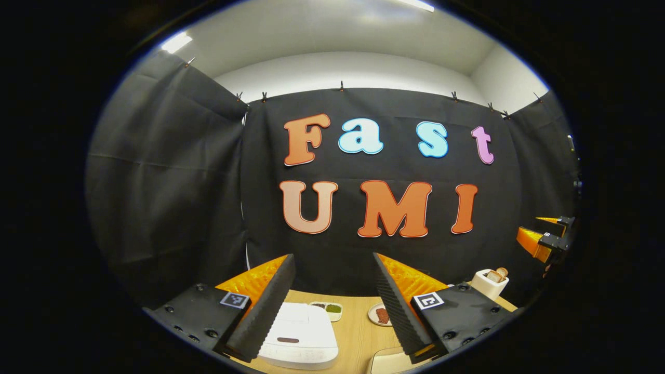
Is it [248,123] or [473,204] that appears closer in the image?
[473,204]

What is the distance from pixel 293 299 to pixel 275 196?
0.676 meters

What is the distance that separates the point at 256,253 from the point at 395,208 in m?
0.913

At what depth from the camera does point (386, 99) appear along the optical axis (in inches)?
33.25

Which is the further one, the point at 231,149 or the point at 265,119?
the point at 265,119

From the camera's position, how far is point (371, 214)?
2.521 feet

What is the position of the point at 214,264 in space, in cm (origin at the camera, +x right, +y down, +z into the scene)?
(-63.3, 46.6, 65.1)

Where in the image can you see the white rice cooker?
[298,337]

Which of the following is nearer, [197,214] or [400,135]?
[197,214]

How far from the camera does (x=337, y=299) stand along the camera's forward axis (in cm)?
68.7

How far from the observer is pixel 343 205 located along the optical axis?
2.658ft

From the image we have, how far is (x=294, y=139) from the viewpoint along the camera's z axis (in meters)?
0.947

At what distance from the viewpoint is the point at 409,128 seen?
785mm

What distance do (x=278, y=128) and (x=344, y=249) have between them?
92.0 centimetres

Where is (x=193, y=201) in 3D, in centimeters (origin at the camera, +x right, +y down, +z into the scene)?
(-65.7, 6.8, 59.2)

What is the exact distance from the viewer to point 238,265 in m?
0.840

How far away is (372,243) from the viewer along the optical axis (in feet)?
2.495

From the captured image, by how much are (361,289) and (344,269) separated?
174mm
